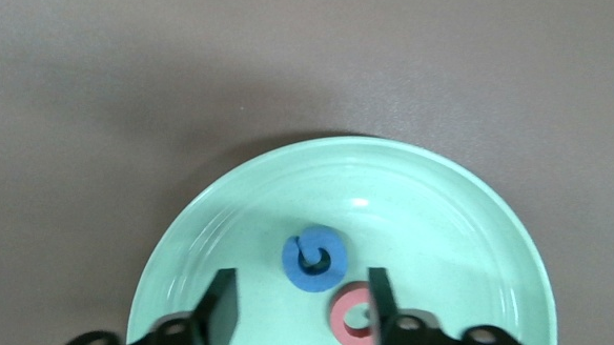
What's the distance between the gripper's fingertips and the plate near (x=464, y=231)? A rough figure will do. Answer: About 9 centimetres.
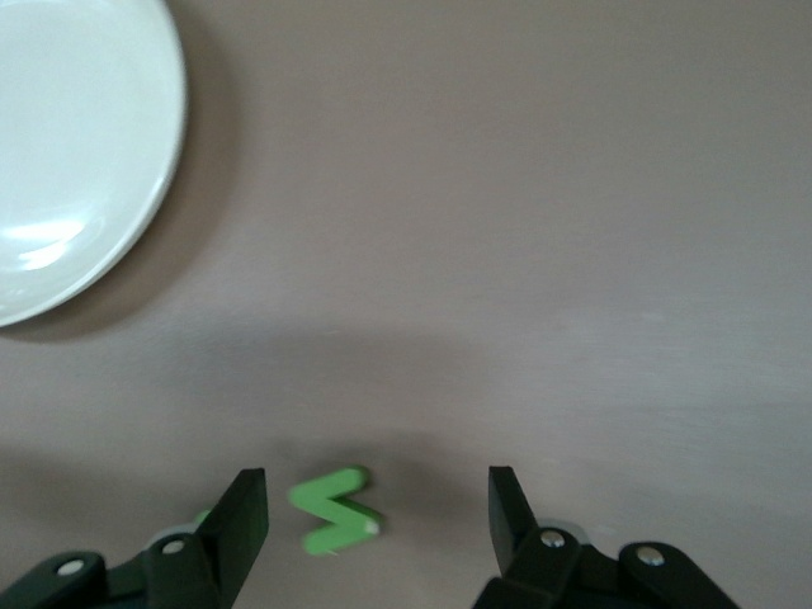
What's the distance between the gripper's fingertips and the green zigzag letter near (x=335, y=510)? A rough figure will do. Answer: About 5 centimetres.
